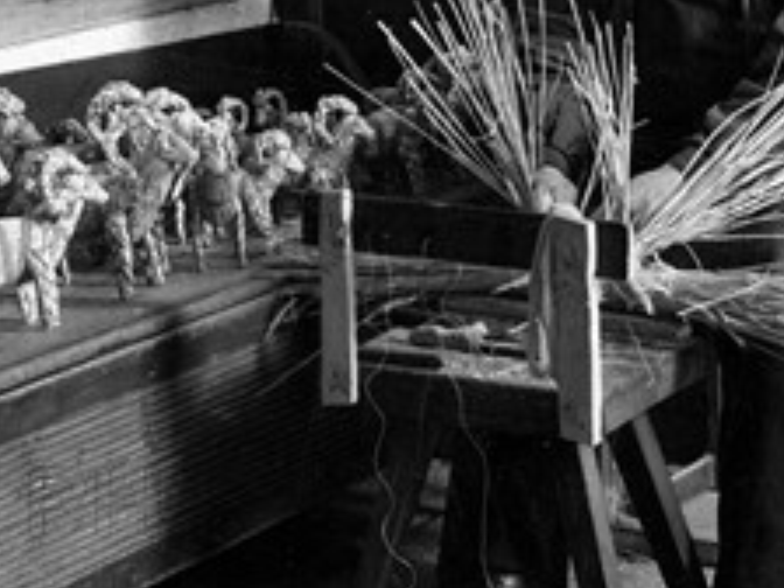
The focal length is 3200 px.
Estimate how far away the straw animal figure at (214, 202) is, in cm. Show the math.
Edge pixels: (219, 116), (234, 262)
Physical span ≈ 26.5 cm
Span in pixels = √((234 − 219)² + (262 − 116)²) = 147 px
Depth = focal length × physical span ÷ span in pixels = 3200 × 26.5 ÷ 147 = 576.9 cm
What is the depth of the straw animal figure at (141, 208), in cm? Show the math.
Edge pixels: (145, 97), (145, 284)
Physical span ≈ 32.5 cm
Span in pixels = 284 − 97 = 187 px
Depth = focal length × physical span ÷ span in pixels = 3200 × 32.5 ÷ 187 = 556.1 cm
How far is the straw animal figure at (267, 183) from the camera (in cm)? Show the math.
Edge pixels: (278, 128), (267, 244)
Physical span ≈ 21.4 cm
Span in pixels = √((278 − 267)² + (244 − 128)²) = 117 px
Depth = focal length × physical span ÷ span in pixels = 3200 × 21.4 ÷ 117 = 585.3 cm
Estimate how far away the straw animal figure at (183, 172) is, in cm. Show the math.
Edge pixels: (169, 88), (188, 242)
Physical span ≈ 28.9 cm
Span in pixels = √((188 − 169)² + (242 − 88)²) = 155 px
Depth = focal length × physical span ÷ span in pixels = 3200 × 28.9 ÷ 155 = 596.6 cm
